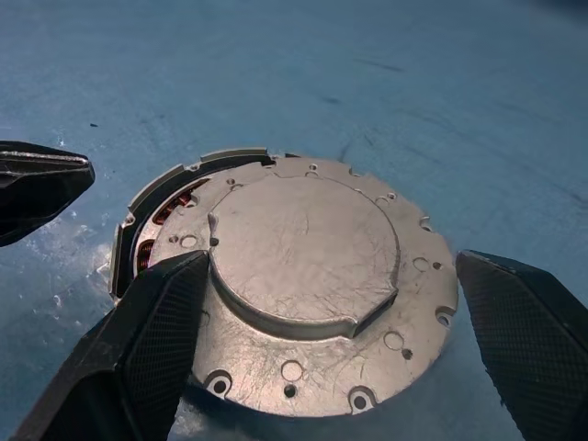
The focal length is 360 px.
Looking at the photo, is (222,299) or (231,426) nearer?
(222,299)

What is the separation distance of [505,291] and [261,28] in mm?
303

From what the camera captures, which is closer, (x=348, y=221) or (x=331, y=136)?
(x=348, y=221)

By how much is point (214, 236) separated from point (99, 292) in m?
0.078

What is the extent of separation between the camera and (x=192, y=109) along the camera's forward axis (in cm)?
23.5

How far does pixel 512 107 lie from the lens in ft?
0.809

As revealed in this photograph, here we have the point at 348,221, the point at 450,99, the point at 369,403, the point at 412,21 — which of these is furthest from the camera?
the point at 412,21

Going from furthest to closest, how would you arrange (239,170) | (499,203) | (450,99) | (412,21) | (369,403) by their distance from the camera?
1. (412,21)
2. (450,99)
3. (499,203)
4. (239,170)
5. (369,403)

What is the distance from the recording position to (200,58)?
27.7 centimetres

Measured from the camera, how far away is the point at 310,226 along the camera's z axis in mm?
105

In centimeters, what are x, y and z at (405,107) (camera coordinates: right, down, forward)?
(7.8, -7.7, 24.2)

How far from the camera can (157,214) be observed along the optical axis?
0.127 meters

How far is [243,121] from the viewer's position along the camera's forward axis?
0.228 m

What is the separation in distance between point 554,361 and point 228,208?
3.41 inches

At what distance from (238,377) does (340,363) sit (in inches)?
0.95

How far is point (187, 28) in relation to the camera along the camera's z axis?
30.8cm

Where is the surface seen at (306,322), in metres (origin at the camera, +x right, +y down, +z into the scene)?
(0.004, 0.024, 0.086)

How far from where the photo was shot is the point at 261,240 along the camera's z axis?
0.336ft

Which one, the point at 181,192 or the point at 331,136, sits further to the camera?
the point at 331,136

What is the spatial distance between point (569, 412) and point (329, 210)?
69 mm

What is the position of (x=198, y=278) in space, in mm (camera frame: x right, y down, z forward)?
(-23, 15, 93)

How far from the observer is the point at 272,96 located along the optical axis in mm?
246

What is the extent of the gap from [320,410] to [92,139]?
207 mm
